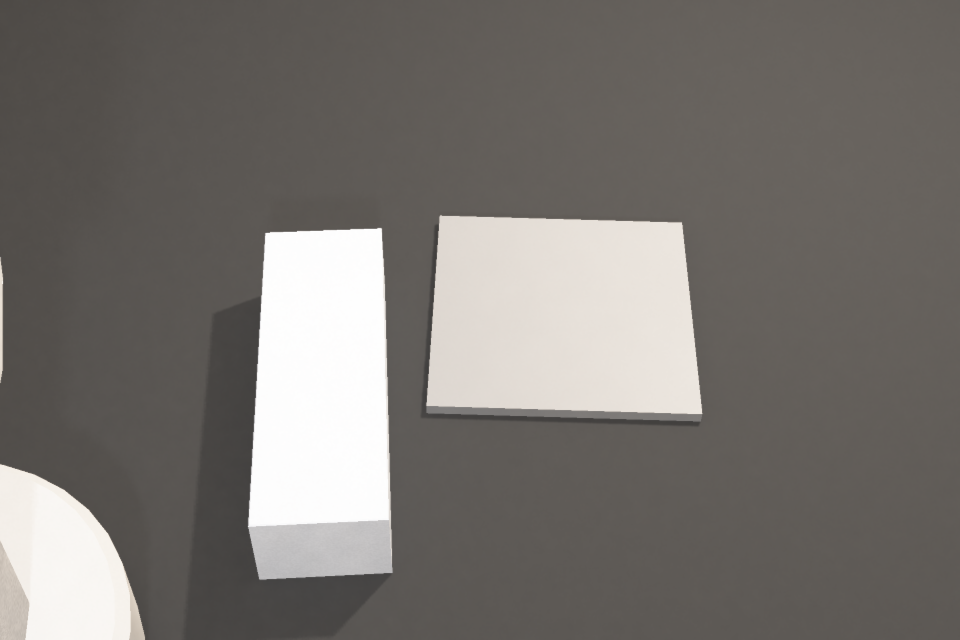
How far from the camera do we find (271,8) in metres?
0.672

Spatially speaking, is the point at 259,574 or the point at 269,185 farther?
the point at 269,185

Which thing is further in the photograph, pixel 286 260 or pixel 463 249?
pixel 463 249

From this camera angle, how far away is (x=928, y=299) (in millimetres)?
543

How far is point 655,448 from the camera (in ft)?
1.610

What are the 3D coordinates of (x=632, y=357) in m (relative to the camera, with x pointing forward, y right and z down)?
(0.514, 0.059, 0.015)

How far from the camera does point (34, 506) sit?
1.406ft

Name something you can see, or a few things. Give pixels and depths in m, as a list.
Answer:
- tile (562,320): 0.527 m

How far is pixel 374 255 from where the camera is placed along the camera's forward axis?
50.9 cm

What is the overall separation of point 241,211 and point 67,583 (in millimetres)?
209

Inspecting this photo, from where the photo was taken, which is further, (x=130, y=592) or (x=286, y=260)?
(x=286, y=260)

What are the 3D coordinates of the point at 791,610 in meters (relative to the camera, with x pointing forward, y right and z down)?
(0.446, 0.105, 0.098)

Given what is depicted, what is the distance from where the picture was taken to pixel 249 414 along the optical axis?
49.9 centimetres

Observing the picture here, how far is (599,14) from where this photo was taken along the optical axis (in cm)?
67.3

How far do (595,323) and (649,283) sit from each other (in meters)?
0.032

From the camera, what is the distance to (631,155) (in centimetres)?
60.0

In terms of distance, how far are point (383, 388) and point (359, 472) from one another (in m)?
0.036

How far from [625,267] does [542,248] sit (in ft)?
0.116
